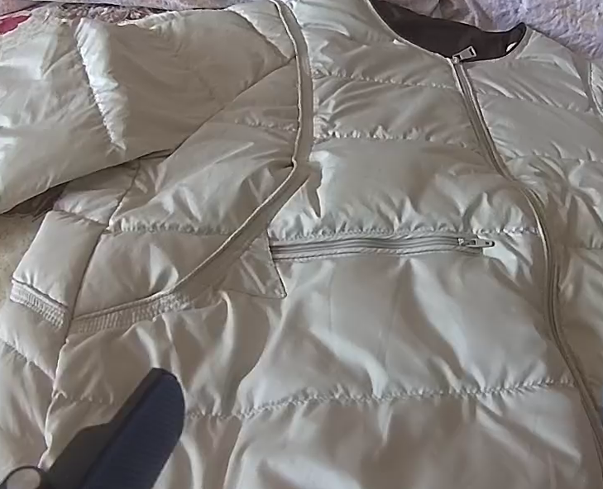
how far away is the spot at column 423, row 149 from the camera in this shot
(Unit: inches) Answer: 13.0 in
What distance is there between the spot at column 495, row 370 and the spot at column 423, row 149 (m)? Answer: 0.163 m
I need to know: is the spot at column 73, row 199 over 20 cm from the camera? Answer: yes
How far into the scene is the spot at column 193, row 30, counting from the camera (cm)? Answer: 43.9 cm
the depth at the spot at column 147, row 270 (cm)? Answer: 26.6 cm
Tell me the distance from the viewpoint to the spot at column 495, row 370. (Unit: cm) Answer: 22.7 cm
